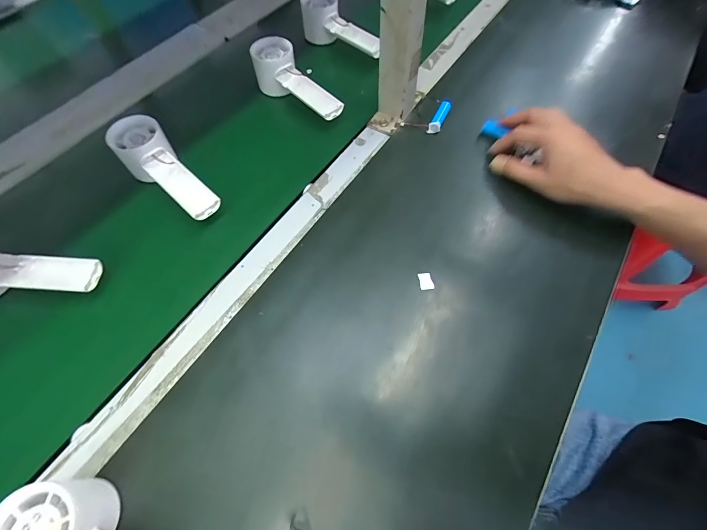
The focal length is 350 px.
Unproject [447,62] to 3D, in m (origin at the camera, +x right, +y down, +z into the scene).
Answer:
(0.150, -0.321, 0.555)

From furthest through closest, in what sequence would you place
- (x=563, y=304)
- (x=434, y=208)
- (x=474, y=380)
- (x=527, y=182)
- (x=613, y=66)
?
(x=613, y=66), (x=474, y=380), (x=563, y=304), (x=434, y=208), (x=527, y=182)

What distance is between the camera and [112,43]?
0.786 m

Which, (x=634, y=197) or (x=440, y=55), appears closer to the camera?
(x=634, y=197)

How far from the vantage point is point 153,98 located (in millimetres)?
679

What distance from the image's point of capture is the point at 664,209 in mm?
352

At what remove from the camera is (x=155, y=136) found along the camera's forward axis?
41.1cm

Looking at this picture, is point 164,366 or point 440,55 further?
point 440,55

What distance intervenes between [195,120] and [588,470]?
85.7 centimetres

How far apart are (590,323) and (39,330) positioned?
2.485 ft

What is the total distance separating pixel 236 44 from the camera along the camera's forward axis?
0.590 meters

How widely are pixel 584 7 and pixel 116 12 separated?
0.975 m

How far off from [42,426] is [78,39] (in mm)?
778

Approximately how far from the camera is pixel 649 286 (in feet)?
3.349

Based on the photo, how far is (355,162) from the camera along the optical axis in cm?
44.6

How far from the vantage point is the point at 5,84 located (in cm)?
76.7

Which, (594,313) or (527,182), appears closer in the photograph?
(527,182)

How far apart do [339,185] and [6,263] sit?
1.144ft

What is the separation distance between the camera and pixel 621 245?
0.398 metres

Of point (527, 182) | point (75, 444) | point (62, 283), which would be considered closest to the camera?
point (75, 444)

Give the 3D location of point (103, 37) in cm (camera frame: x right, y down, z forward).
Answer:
(-55.1, -50.1, 76.8)

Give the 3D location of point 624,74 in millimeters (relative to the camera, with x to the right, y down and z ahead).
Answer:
(526, -370, 679)

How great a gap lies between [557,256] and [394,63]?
340 mm
